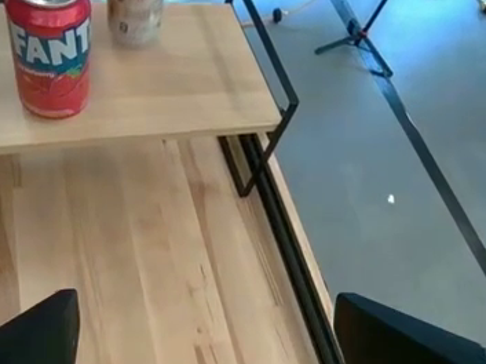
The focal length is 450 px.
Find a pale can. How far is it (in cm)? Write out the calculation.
Position in the image: (136, 18)
Endpoints: (109, 15), (161, 15)
Size in the image = 161 - 109 = 52 px
True size ≈ 5.4 cm
Depth = focal length * true size / size in the image = 450 * 5.4 / 52 = 46.7 cm
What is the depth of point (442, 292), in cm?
163.4
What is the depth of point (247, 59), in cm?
51.5
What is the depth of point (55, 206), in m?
0.547
